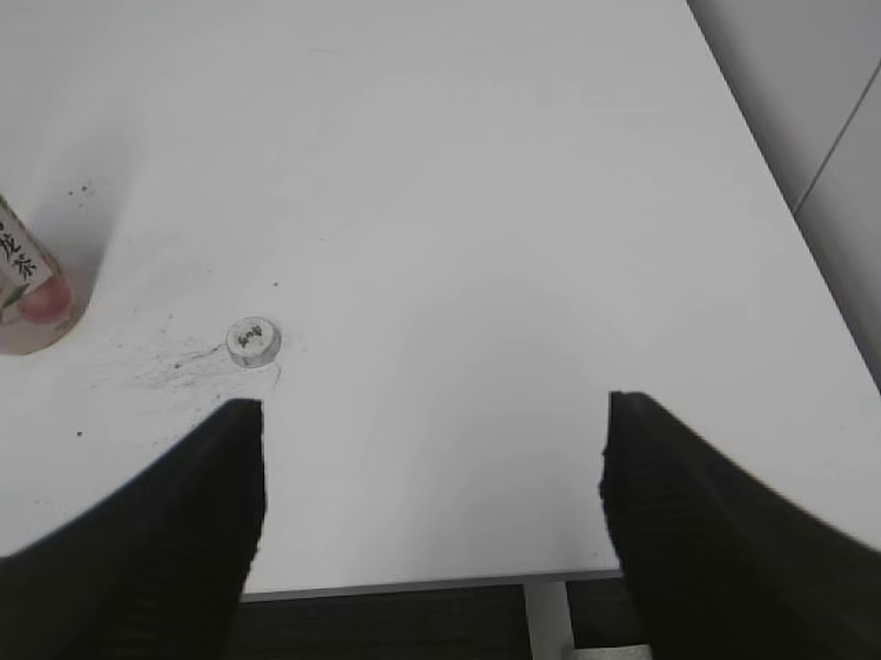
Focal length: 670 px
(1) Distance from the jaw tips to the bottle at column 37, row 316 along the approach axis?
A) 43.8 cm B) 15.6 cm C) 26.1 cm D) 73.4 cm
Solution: C)
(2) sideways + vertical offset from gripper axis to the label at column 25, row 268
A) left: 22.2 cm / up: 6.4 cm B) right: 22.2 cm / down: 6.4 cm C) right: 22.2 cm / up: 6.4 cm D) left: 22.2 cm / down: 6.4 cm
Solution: D)
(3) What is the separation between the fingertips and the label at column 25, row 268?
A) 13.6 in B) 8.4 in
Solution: A)
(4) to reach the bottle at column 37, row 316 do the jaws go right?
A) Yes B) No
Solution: B)
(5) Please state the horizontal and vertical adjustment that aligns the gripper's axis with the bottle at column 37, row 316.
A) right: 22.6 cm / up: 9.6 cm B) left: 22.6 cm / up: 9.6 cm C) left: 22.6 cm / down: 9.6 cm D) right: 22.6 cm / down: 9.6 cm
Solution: C)
